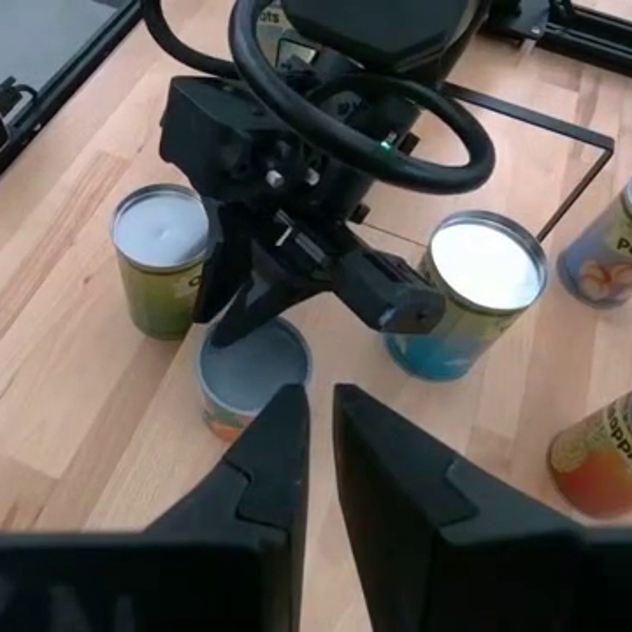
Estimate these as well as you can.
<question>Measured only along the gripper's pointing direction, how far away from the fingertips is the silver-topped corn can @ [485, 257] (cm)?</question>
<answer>About 21.6 cm.</answer>
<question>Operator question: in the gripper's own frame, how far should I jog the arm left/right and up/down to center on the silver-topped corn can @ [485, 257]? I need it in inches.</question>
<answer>Right by 4.4 in and down by 1.0 in.</answer>
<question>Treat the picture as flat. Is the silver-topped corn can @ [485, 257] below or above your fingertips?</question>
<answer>Above.</answer>
